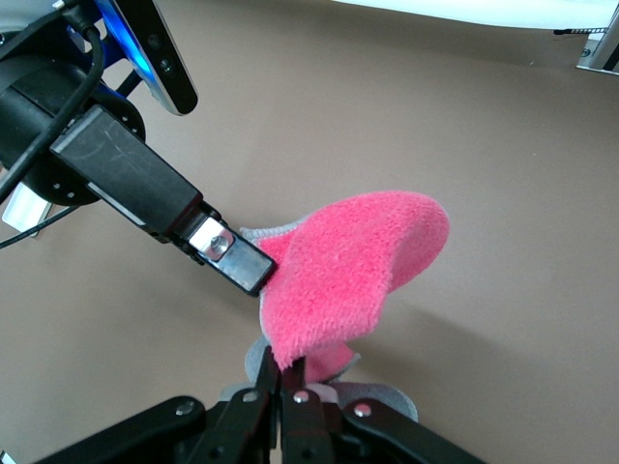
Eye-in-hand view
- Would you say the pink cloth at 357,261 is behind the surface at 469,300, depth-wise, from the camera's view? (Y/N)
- N
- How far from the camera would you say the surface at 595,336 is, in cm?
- 41 cm
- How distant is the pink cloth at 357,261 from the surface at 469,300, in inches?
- 14 in
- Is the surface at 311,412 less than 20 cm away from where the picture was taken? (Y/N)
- Y
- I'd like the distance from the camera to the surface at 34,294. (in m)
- 0.73 m
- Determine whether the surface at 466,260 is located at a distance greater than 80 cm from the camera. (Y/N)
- N
